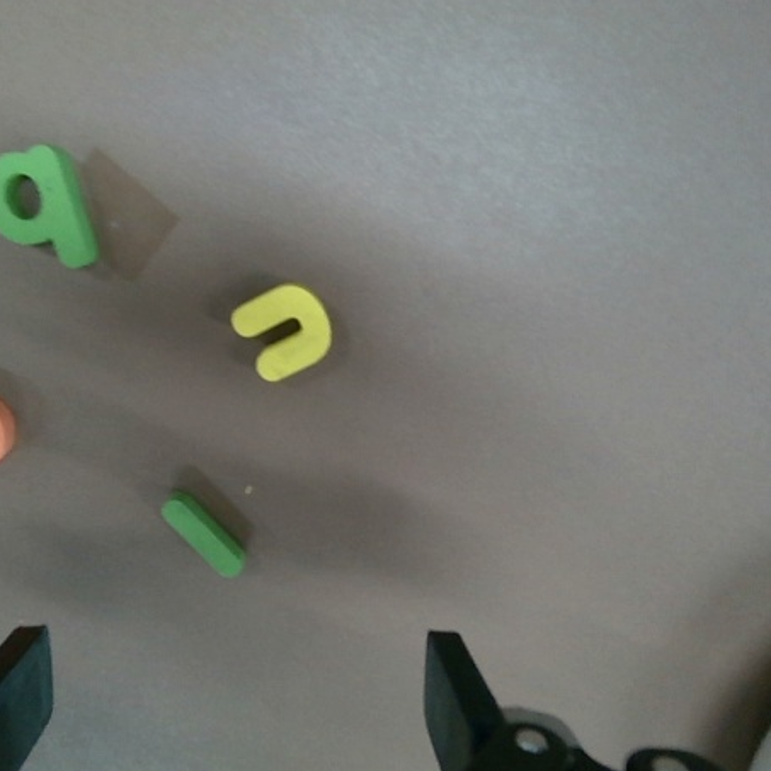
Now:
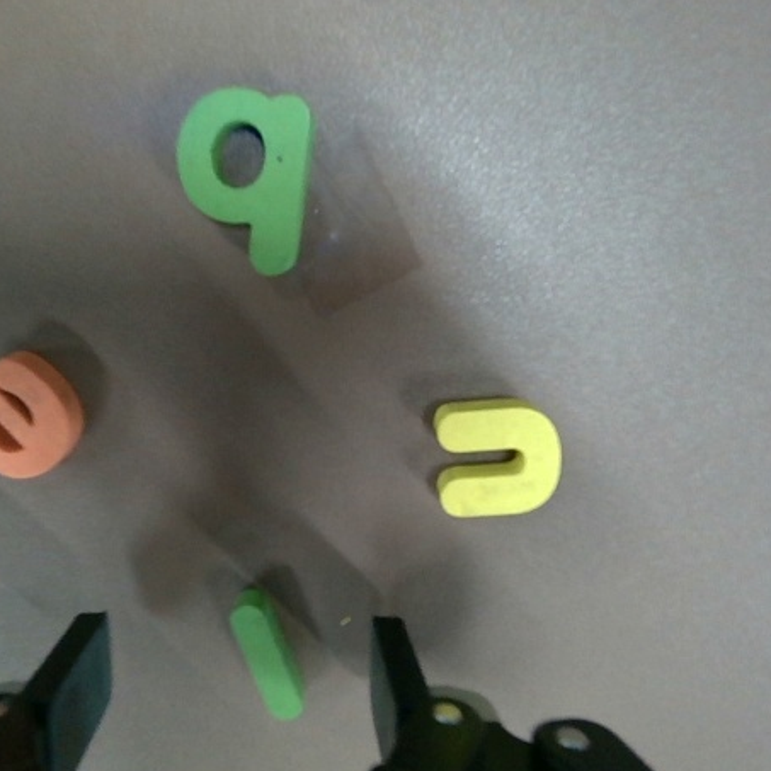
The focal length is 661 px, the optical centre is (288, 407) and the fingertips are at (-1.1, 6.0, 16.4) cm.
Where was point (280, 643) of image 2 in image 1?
[208, 522]
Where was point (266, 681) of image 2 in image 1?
[206, 552]
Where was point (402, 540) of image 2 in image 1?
[257, 415]
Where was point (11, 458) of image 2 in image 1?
out of view
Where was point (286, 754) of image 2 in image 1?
[246, 605]
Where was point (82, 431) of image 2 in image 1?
[14, 422]
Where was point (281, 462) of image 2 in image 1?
[153, 393]
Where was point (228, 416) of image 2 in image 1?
[104, 375]
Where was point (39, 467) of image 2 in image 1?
out of view
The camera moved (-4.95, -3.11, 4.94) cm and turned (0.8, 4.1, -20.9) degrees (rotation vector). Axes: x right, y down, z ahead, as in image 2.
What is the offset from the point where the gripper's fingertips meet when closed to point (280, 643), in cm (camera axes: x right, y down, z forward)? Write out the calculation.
Same point in image 1: (208, 522)
Lens distortion: small
Without the rotation = (208, 522) rotated by (-0.8, -4.1, 20.9) degrees = (122, 488)
Parallax in x = 122 - 280 = -158 px
Pixels from centre = 122 - 288 = -166 px
Depth = (focal length × move right - pixels from centre × move ahead) / parallax = (661 × (-4.95) - (-166) × 4.94) / (-158) = (-3271.95 - (-820.04)) / (-158) = -2451.91 / (-158) = 15.5 cm
Right of the camera = (x - centre x) × depth / focal length = (280 - 288) × 15.5 / 661 = -0.2 cm
Down from the camera = (y - centre y) × depth / focal length = (643 - 407) × 15.5 / 661 = 5.5 cm
From the fingertips = (right, down, depth) - fingertips = (-0.2, 5.5, 15.5) - (-1.1, 6.0, 16.4) = (0.9, -0.5, -0.9) cm
Between the fingers? yes
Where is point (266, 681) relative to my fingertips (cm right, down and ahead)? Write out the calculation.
Same point in image 1: (206, 552)
Lens distortion: small
Without the rotation = (206, 552) rotated by (-0.8, -4.1, 20.9) degrees = (109, 515)
Parallax in y = 515 - 681 = -166 px
Pixels from centre = 515 - 407 = 108 px
Depth = (focal length × move down - pixels from centre × move ahead) / parallax = (661 × (-3.11) - 108 × 4.94) / (-166) = (-2055.71 - 533.52) / (-166) = -2589.23 / (-166) = 15.6 cm
Right of the camera = (x - centre x) × depth / focal length = (266 - 288) × 15.6 / 661 = -0.5 cm
Down from the camera = (y - centre y) × depth / focal length = (681 - 407) × 15.6 / 661 = 6.5 cm
From the fingertips = (right, down, depth) - fingertips = (-0.5, 6.5, 15.6) - (-1.1, 6.0, 16.4) = (0.6, 0.5, -0.8) cm
Between the fingers? yes
